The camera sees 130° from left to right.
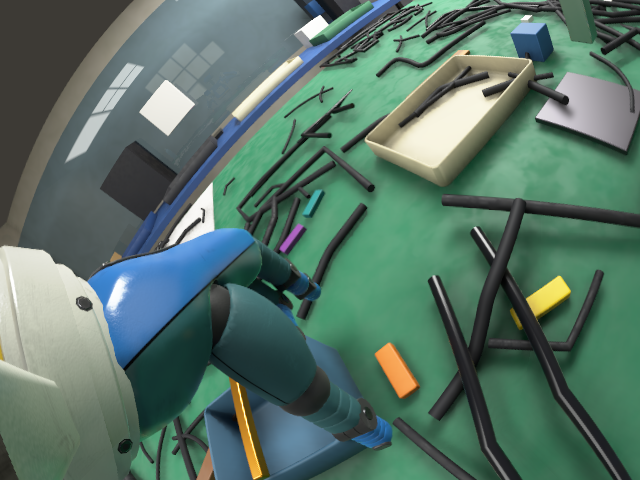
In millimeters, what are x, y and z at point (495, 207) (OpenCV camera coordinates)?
(154, -28, 212)

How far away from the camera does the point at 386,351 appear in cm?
22.6

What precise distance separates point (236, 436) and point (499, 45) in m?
0.734

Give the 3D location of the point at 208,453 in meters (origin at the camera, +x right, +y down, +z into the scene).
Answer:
(-0.139, 0.266, 0.261)

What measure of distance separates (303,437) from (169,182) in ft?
7.834

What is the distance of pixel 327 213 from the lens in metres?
0.415

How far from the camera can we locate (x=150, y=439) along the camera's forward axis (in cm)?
39.4

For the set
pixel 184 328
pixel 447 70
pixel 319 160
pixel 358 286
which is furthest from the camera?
pixel 319 160

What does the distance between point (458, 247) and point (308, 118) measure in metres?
0.615

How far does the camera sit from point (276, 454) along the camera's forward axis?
23.1 centimetres

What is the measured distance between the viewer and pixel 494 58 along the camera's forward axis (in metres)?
0.302

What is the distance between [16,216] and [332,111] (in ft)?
14.838

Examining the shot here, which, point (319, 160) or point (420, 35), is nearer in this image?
point (319, 160)

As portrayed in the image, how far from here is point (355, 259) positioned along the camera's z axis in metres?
0.327

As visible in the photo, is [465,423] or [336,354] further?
[336,354]

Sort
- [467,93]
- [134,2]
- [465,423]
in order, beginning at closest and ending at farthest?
[465,423]
[467,93]
[134,2]

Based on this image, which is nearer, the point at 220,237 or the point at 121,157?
the point at 220,237

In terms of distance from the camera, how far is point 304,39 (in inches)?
76.72

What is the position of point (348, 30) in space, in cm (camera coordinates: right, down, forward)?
(19.1, -140.3, 151.4)

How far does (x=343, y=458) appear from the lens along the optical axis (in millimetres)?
182

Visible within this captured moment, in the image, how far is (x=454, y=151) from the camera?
26.7 cm

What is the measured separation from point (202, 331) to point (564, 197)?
289 mm

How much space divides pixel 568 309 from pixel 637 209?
0.117 metres
